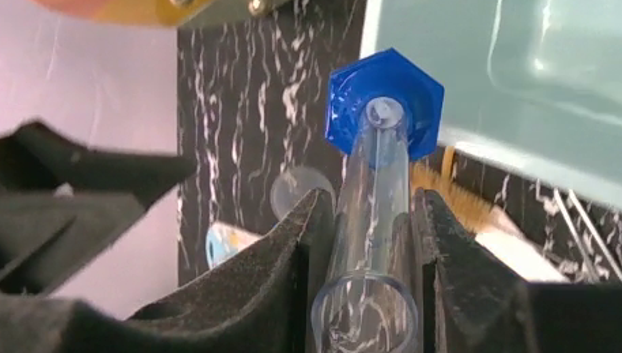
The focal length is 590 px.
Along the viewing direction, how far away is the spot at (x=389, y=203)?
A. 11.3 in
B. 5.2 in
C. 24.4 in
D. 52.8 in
B

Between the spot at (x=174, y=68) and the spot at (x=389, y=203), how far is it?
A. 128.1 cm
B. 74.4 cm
B

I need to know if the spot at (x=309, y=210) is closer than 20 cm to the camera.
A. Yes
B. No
A

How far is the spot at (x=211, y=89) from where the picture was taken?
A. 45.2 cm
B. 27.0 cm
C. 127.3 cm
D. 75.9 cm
D

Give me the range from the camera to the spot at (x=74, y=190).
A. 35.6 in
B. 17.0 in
B

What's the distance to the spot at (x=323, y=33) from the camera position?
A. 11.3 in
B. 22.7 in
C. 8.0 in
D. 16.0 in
B

